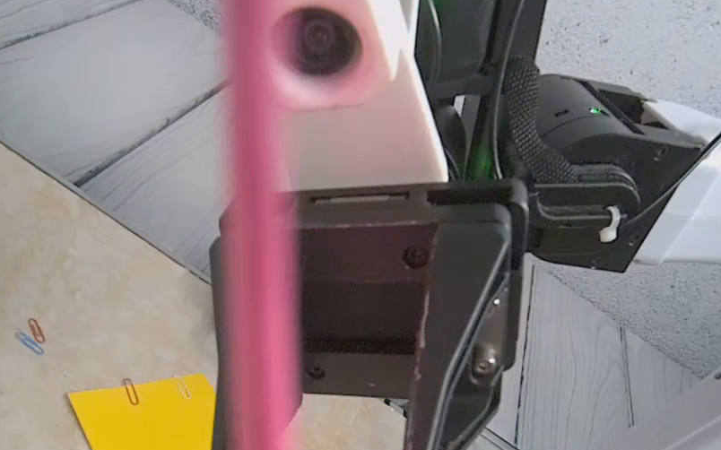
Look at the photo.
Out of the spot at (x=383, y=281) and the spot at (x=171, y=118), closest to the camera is the spot at (x=383, y=281).
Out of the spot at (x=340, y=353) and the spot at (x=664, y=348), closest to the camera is the spot at (x=340, y=353).
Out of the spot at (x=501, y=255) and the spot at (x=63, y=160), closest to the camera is the spot at (x=501, y=255).
